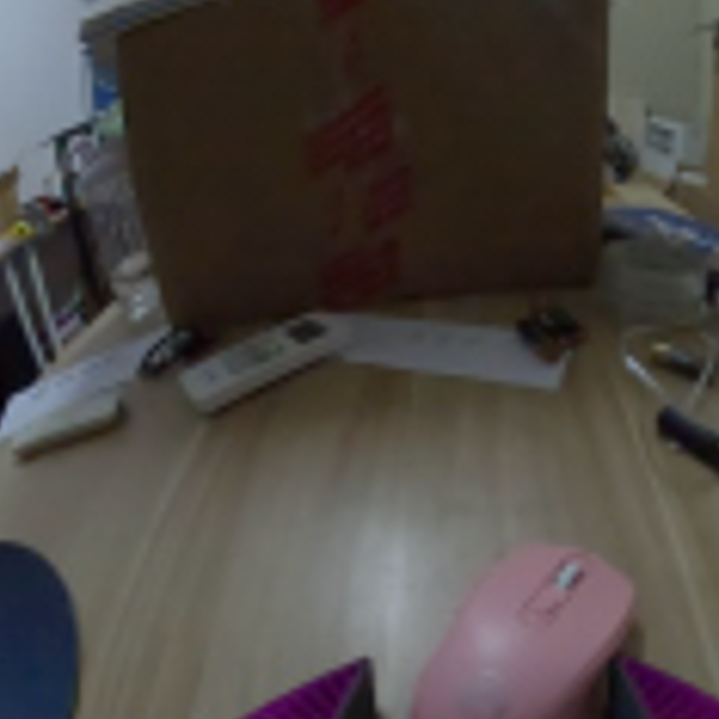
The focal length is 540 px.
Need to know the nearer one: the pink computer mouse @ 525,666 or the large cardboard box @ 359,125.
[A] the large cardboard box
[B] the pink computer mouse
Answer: B
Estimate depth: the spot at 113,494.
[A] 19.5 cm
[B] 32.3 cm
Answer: B
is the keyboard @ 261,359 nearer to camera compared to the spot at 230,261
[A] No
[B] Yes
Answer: B
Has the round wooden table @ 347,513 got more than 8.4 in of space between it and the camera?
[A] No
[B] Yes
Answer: B
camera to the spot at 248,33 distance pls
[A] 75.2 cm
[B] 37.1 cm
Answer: B
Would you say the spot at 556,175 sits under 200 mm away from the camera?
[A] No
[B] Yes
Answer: A
